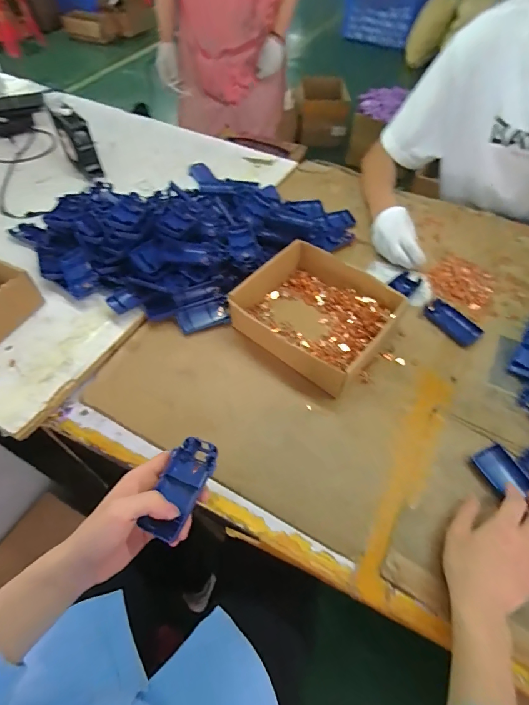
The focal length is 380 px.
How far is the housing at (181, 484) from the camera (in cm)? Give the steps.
Endpoints: (204, 441), (153, 536)
Actual size ≈ 10.5 cm
Apparent size = √((204 − 153)² + (536 − 441)²) = 108 px
Distance from the camera = focal length × actual size ÷ apparent size = 380 × 10.5 ÷ 108 = 36.9 cm
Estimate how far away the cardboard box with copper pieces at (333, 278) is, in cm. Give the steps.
Endpoints: (256, 270), (378, 354)
Actual size ≈ 23.4 cm
Apparent size = √((378 − 256)² + (354 − 270)²) = 148 px
Distance from the camera = focal length × actual size ÷ apparent size = 380 × 23.4 ÷ 148 = 60.1 cm
